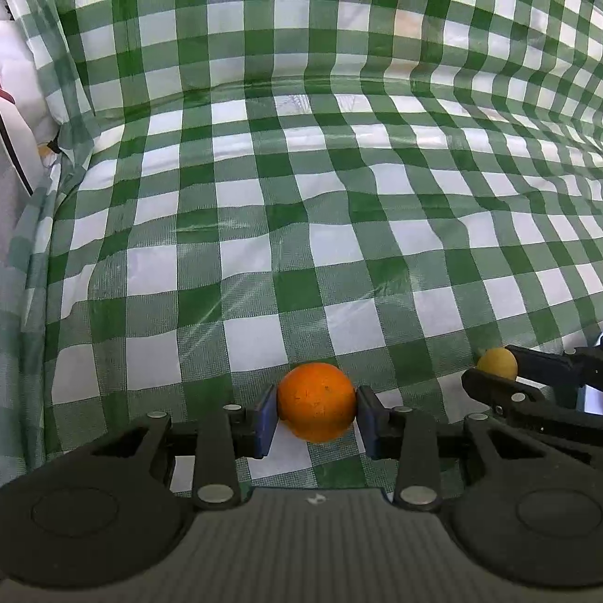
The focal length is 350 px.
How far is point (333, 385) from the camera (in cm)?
13.9
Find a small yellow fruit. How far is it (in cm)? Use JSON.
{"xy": [497, 361], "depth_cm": 17.5}
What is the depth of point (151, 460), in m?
0.067
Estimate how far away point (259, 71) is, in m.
0.269
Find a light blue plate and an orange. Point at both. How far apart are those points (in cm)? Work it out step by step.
Light blue plate: at (595, 400), depth ~ 19.3 cm
Orange: at (317, 402), depth ~ 13.4 cm
Gap across the image ~ 21.3 cm
Depth gap = 19.3 - 13.4 = 5.9 cm
Straight-line distance = sqrt(gap across the image**2 + depth gap**2) = sqrt(21.3**2 + 5.9**2) = 22.1 cm
